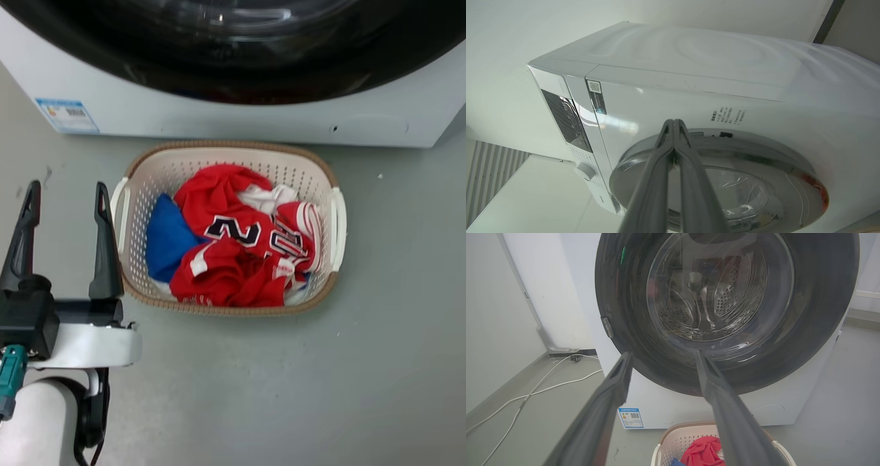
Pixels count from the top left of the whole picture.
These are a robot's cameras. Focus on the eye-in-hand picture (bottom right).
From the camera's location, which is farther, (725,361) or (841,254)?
(725,361)

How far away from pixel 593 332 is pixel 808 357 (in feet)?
1.643

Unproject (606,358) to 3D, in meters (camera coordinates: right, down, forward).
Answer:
(-0.174, 0.037, 0.423)

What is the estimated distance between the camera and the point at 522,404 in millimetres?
775

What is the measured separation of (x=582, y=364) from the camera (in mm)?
1052

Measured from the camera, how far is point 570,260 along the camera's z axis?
1.016 ft

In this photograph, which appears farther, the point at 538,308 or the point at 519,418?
the point at 538,308

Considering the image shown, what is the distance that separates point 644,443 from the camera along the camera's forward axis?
0.560m

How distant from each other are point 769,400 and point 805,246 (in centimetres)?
41.5

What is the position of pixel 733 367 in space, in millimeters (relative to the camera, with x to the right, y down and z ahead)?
(153, 57, 390)

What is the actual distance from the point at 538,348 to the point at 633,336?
103.0 centimetres

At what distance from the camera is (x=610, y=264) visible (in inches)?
11.28

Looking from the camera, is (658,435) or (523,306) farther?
(523,306)

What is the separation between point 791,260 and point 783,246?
0.032 meters

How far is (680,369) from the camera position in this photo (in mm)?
393

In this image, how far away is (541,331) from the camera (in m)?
1.033

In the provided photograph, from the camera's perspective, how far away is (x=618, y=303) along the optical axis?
1.058 ft
